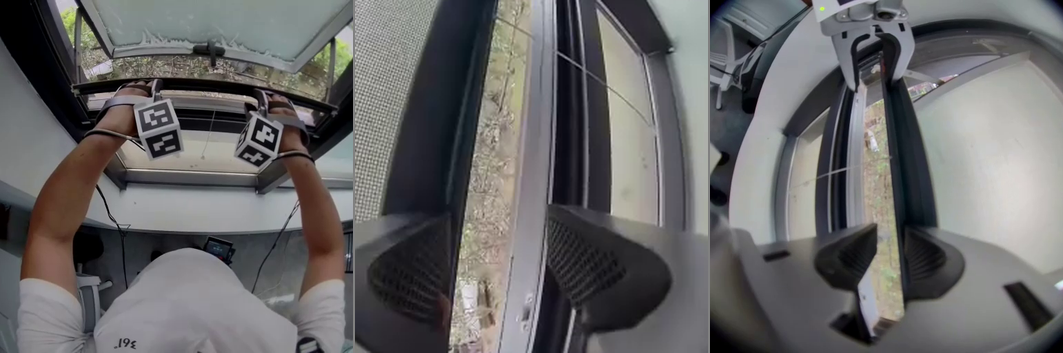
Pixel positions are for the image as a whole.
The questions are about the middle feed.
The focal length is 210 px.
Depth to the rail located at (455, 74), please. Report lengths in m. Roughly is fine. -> 0.10
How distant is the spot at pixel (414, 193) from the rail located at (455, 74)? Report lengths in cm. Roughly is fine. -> 7
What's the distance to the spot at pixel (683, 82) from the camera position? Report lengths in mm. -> 673
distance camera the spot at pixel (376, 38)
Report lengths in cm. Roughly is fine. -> 26
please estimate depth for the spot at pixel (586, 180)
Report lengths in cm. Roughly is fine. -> 19
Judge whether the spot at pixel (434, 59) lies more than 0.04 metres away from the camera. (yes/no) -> yes
